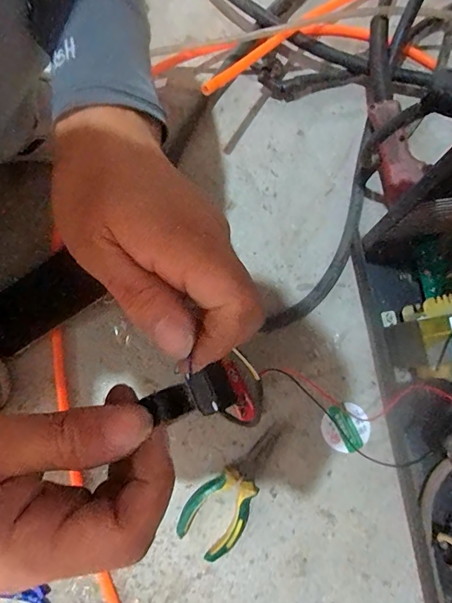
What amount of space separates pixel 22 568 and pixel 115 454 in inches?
1.94

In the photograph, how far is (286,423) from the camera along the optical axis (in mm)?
459

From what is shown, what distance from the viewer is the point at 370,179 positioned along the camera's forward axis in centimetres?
49.5

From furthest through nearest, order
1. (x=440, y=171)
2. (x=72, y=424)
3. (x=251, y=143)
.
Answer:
(x=251, y=143) > (x=440, y=171) > (x=72, y=424)

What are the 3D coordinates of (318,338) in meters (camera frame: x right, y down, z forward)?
(0.108, 0.044, 0.477)

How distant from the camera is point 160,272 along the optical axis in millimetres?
185

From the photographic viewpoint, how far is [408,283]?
0.456 metres

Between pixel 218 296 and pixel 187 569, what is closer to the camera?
pixel 218 296

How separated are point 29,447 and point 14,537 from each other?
0.032m

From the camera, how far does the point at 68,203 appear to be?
0.660 feet

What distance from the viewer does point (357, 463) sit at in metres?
0.447

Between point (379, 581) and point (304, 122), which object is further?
point (304, 122)

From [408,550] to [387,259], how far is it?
31.3 cm

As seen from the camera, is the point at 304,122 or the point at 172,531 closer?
the point at 172,531

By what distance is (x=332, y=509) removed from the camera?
44.1 cm

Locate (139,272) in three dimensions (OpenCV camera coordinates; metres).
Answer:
(-0.040, -0.014, 0.189)

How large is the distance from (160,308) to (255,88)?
44.4cm

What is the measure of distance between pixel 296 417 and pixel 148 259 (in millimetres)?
333

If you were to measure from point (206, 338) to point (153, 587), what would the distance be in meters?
0.384

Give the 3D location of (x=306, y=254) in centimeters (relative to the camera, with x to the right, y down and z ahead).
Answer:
(9.7, -5.7, 49.2)

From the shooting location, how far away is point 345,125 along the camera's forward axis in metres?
0.522

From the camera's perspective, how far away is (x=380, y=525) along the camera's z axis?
0.435 meters

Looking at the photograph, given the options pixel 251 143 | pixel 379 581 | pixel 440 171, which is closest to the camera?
pixel 440 171
